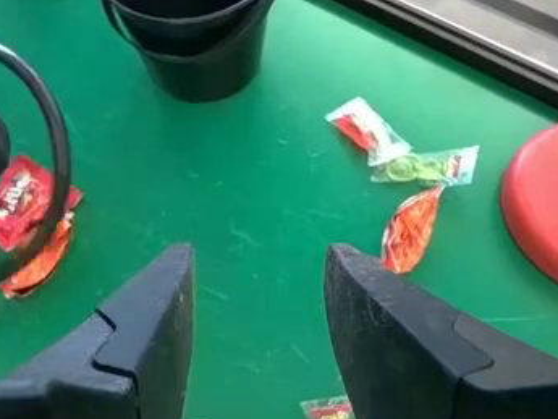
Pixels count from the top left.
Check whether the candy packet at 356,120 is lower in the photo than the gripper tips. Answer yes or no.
No.
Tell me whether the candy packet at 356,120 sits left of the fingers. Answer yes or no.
No.
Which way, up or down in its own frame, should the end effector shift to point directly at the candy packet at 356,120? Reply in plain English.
It's down.
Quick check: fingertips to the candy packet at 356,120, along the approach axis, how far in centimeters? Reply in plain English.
Roughly 35.1 cm ahead of the tips.
